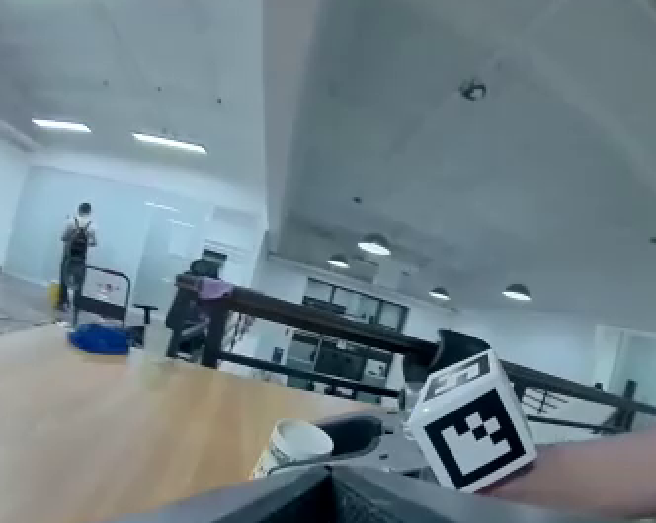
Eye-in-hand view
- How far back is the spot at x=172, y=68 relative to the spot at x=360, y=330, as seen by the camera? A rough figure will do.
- about 271 centimeters
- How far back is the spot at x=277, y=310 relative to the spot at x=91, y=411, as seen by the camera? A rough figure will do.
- about 62 centimeters
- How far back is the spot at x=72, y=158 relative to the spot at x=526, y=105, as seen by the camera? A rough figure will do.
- about 240 centimeters
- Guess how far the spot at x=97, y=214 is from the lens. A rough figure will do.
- about 500 centimeters
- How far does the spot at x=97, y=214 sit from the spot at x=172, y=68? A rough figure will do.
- about 313 centimeters
